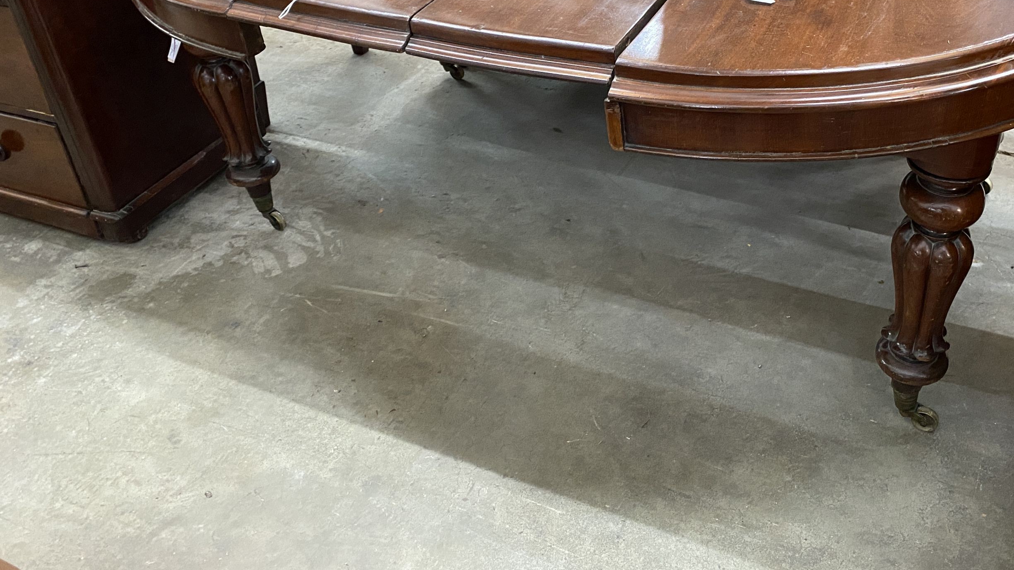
the carved turned table leg near x=930, y=267 width across ... 0.14 m
the carved turned table leg near x=930, y=267 major axis length ... 0.51 m
the carved turned table leg near x=930, y=267 depth ... 2.39 m
